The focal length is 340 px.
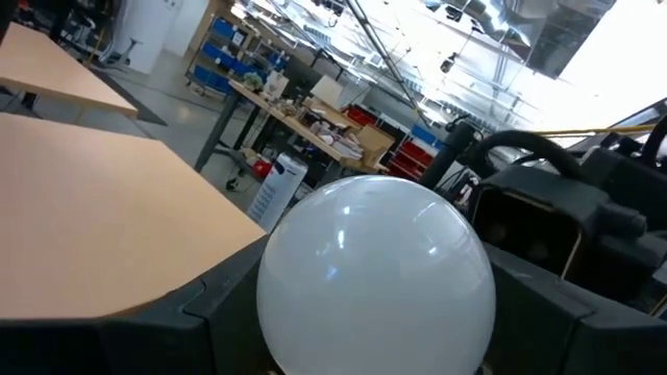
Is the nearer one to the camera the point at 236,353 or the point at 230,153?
the point at 236,353

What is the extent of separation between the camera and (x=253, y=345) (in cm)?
8.2

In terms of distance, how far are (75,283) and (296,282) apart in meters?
0.662

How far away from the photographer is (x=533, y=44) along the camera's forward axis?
10.918 ft

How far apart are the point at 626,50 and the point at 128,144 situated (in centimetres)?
354.2

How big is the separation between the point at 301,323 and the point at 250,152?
333.1 centimetres

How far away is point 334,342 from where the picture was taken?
6.9 cm

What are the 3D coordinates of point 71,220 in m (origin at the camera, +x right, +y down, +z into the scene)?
(-0.541, 0.061, 0.682)

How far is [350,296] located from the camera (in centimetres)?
7.0

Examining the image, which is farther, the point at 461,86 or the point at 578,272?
the point at 461,86

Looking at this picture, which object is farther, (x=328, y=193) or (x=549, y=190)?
(x=549, y=190)

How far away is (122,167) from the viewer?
985mm

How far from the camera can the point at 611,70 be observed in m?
2.961

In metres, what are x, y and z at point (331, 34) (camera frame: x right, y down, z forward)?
(-0.076, -2.569, 5.546)

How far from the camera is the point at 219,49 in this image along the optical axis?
587.9 cm

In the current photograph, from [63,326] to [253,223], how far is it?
1.135 meters

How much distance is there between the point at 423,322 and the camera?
0.070 meters

